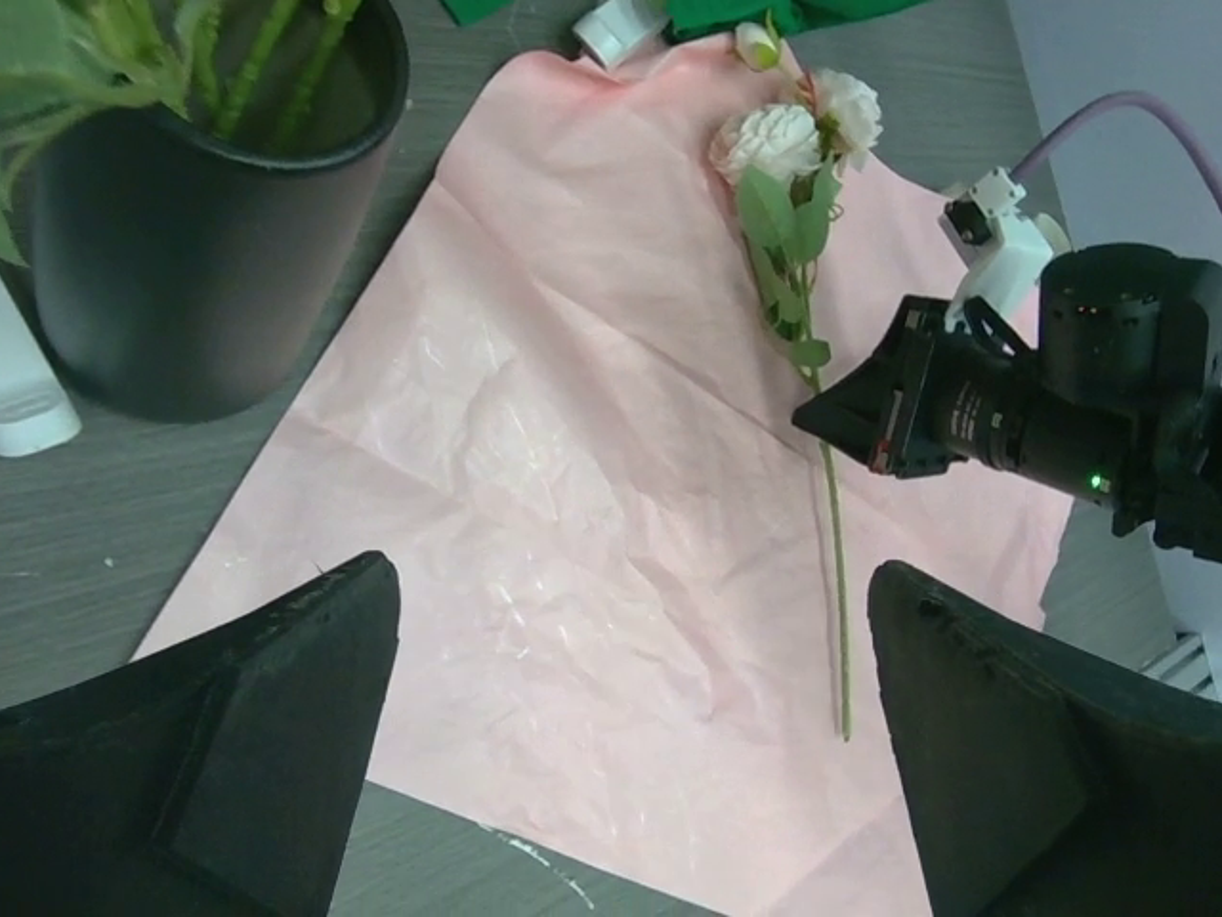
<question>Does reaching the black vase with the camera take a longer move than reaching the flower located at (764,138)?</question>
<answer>no</answer>
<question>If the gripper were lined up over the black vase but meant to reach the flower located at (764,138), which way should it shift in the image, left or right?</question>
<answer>right</answer>
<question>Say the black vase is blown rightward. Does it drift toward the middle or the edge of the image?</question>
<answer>the middle</answer>
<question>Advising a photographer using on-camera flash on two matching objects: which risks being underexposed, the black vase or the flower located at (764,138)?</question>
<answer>the flower</answer>
